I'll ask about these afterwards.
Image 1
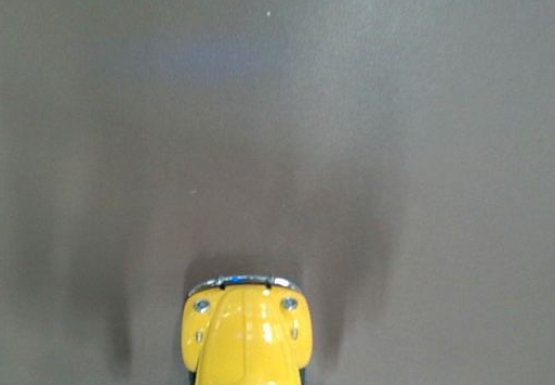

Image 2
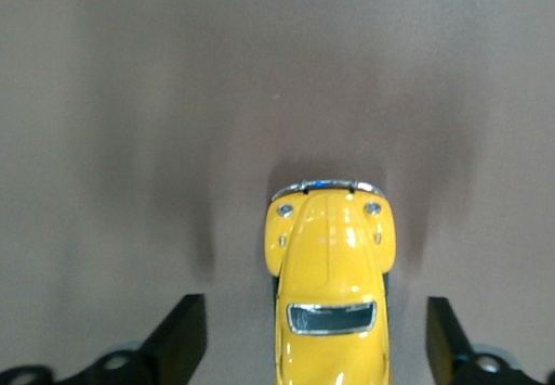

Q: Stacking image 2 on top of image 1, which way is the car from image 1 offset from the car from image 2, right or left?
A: left
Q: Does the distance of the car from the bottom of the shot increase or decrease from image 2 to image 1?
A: decrease
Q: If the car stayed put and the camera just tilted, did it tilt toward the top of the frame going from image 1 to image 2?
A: no
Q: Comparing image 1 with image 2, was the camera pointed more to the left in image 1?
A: no
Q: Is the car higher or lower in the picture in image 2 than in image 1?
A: higher
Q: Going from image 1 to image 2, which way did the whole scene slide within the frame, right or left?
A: right
